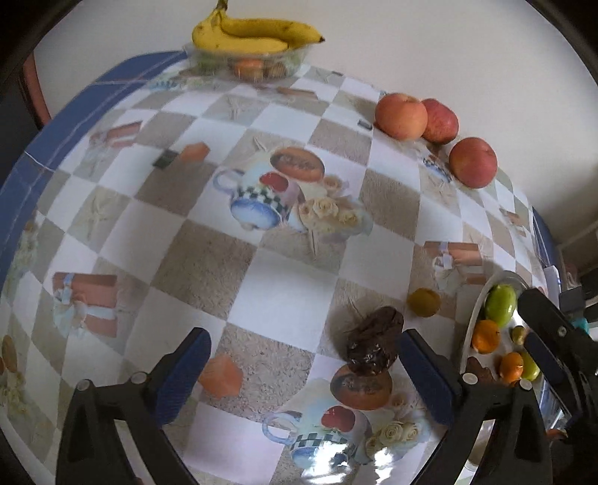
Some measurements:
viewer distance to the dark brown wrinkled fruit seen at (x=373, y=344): 13.3 centimeters
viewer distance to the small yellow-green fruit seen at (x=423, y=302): 16.3 centimeters
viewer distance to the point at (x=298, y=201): 19.1 centimeters
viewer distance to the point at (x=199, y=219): 17.0 centimeters
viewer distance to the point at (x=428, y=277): 19.4 centimeters
